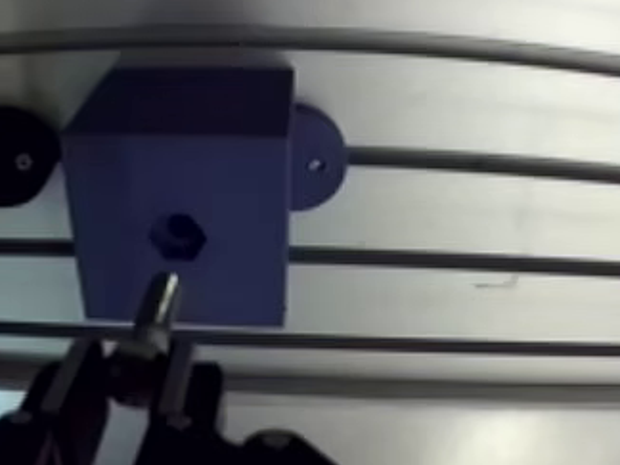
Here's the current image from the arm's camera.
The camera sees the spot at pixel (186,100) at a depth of 254 mm.
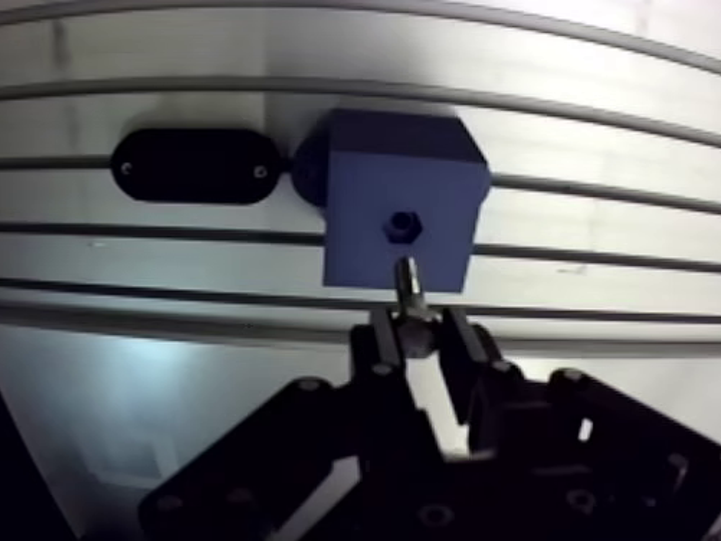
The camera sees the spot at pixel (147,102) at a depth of 297 mm.
